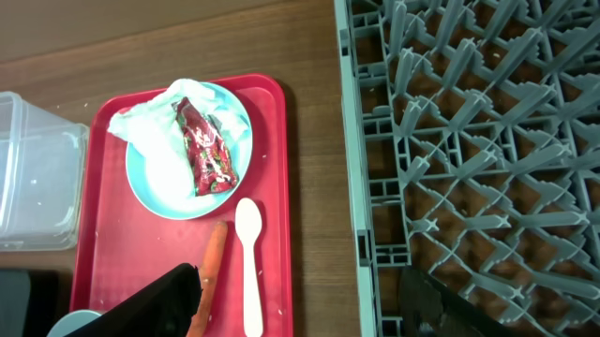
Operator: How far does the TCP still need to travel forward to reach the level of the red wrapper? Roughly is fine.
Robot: 29 centimeters
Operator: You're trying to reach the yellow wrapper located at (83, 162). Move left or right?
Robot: no yellow wrapper in this image
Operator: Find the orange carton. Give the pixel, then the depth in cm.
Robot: orange carton not found
